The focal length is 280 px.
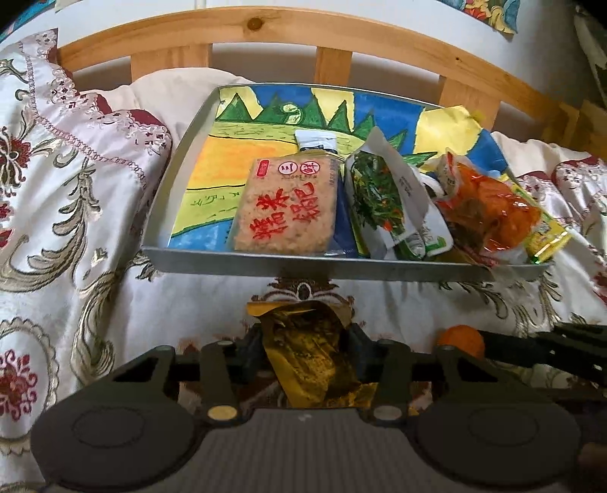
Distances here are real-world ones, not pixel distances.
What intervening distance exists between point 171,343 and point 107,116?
0.790 ft

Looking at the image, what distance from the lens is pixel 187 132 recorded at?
0.241m

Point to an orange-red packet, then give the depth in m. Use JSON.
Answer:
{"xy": [489, 216], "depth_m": 0.167}

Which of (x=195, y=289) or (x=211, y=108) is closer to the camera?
(x=195, y=289)

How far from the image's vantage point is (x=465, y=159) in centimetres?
25.6

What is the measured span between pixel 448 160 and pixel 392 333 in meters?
0.164

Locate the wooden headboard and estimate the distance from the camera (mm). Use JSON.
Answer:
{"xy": [303, 34], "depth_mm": 272}

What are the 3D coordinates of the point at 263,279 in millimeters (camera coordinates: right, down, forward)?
(-29, 12, 195)

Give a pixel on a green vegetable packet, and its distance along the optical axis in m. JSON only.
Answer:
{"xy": [379, 200], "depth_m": 0.192}

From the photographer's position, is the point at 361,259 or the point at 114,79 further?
the point at 114,79

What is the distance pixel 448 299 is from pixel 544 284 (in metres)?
0.121

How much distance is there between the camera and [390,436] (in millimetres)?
51

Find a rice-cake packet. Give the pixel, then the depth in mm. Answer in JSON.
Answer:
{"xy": [288, 212], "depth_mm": 201}

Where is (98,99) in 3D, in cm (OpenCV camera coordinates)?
(-23.7, -18.7, 21.4)

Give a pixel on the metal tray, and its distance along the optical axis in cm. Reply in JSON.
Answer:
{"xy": [341, 267], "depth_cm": 18.5}

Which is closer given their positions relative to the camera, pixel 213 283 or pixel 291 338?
pixel 291 338

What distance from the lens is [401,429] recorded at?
55 mm

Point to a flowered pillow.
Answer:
(57, 170)

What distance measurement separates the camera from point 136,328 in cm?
15.5

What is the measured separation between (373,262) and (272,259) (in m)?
0.065

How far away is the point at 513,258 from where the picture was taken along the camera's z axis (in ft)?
0.578

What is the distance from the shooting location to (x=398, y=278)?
200 millimetres

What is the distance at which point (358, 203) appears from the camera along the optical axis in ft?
0.701
